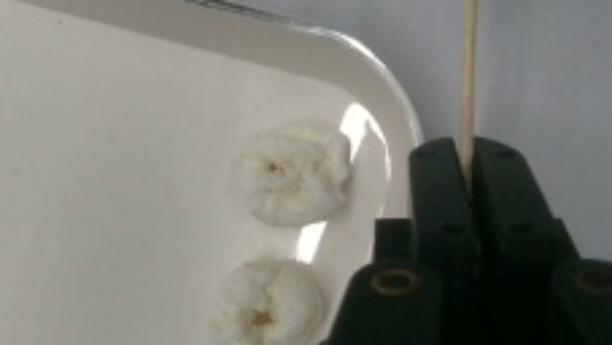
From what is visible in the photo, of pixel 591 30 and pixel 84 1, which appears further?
pixel 84 1

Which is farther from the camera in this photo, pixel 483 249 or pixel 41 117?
pixel 41 117

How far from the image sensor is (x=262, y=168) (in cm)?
13.3

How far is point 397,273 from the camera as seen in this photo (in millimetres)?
72

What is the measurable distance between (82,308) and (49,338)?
1.1 cm

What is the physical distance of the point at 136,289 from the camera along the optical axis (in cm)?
14.7

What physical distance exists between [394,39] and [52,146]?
8.8 cm

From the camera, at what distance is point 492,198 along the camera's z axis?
81 millimetres

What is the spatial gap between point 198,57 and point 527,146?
0.08 m

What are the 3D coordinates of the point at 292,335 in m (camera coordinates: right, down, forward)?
(-0.002, 0.036, 0.132)

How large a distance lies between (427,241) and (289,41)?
6.8 cm

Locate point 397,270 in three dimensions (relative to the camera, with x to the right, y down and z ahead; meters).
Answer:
(0.012, 0.012, 0.072)

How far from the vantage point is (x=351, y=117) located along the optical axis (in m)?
0.14

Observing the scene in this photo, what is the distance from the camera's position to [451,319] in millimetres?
75

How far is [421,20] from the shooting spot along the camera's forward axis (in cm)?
13.5

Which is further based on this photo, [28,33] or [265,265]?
[28,33]

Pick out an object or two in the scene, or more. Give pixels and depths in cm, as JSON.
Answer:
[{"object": "tray", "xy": [44, 141], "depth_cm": 15.6}]

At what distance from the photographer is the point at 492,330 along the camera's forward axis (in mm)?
75
